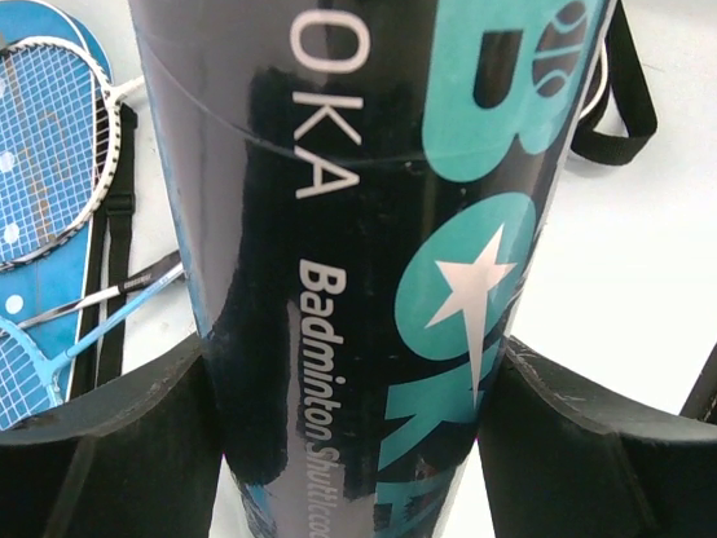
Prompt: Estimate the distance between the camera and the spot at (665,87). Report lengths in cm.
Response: 31.3

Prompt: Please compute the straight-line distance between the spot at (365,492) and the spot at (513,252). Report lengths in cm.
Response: 6.0

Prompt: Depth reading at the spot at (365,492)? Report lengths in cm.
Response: 10.6

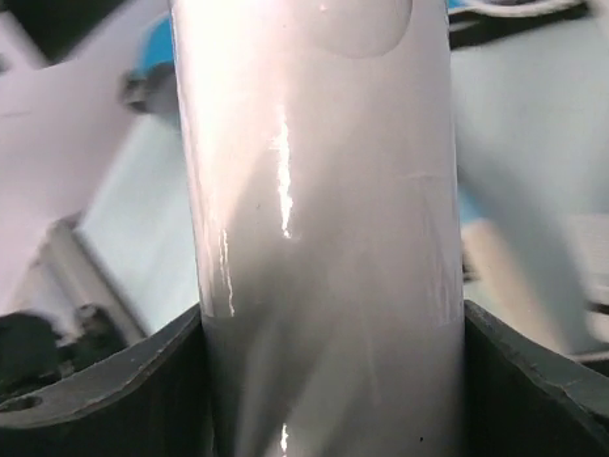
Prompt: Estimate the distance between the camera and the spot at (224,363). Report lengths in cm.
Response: 10.4

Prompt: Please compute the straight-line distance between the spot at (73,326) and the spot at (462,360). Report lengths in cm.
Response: 64.8

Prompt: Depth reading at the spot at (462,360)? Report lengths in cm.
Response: 11.0

